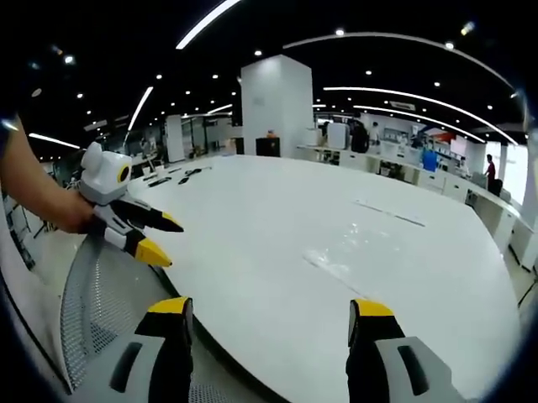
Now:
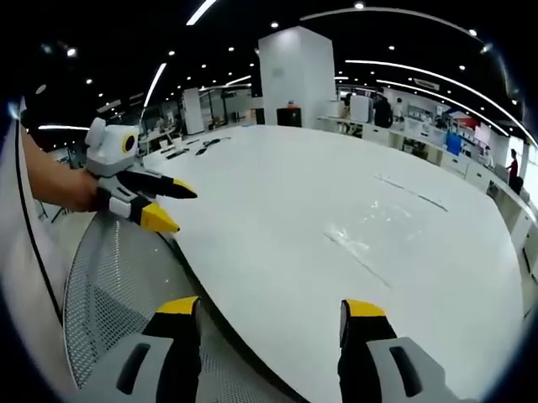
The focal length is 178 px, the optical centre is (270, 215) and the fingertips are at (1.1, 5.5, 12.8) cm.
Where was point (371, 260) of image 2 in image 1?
[353, 280]
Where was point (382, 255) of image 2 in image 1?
[364, 274]
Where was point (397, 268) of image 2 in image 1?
[379, 284]
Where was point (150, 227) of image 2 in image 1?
[144, 259]
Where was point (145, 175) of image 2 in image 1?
[135, 206]
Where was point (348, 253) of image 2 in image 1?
[330, 276]
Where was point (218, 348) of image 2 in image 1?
[207, 365]
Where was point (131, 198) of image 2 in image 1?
[126, 231]
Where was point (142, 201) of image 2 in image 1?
[137, 235]
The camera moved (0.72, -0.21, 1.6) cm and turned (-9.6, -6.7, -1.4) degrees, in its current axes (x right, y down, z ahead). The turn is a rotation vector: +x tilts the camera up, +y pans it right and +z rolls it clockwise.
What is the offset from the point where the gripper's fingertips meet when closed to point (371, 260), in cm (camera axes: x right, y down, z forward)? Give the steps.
Same point in image 1: (353, 280)
Lens distortion: too large to triangulate
Depth ≈ 25.2 cm
Right of the camera ≈ 16.8 cm
Down from the camera ≈ 7.5 cm
From the fingertips = (right, down, depth) − fingertips = (16.8, 7.5, 25.2) − (1.1, 5.5, 12.8) = (15.7, 2.0, 12.4) cm
Between the fingers? no
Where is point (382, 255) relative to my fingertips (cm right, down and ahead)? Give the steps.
Same point in image 1: (364, 274)
Lens distortion: too large to triangulate
Depth ≈ 25.7 cm
Right of the camera ≈ 19.5 cm
Down from the camera ≈ 7.0 cm
From the fingertips = (right, down, depth) − fingertips = (19.5, 7.0, 25.7) − (1.1, 5.5, 12.8) = (18.4, 1.5, 12.9) cm
Between the fingers? no
